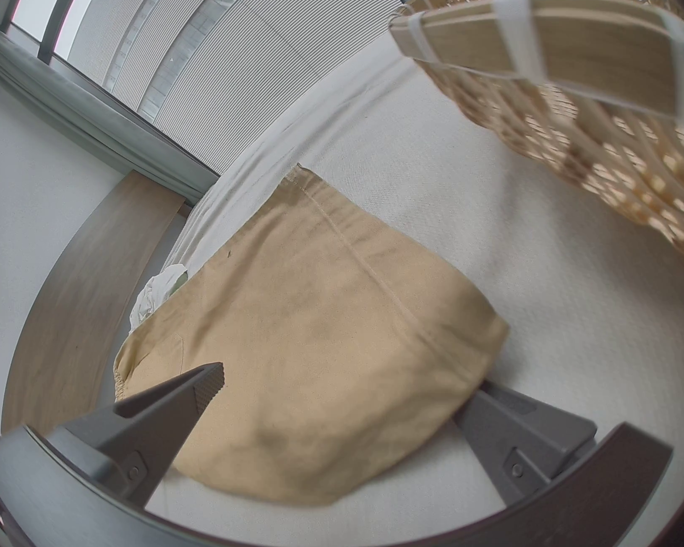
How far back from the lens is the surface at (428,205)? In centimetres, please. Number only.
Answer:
11.0
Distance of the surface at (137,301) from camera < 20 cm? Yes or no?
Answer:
No.
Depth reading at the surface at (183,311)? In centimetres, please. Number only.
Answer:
23.8
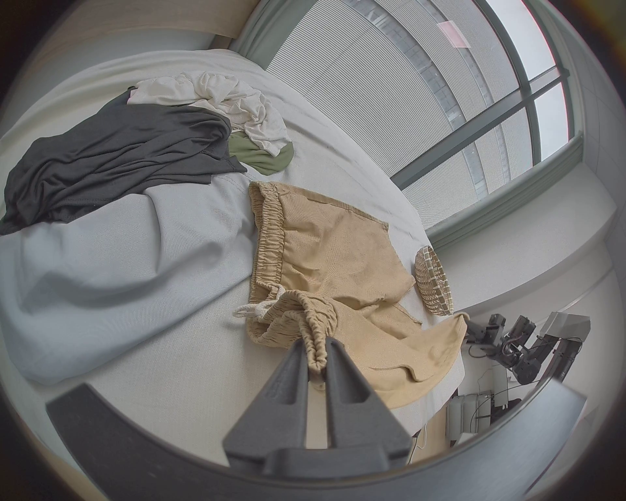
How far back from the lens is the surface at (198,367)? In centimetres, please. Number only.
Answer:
11.4
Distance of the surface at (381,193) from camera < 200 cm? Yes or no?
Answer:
Yes.
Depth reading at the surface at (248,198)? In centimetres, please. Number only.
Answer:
20.6
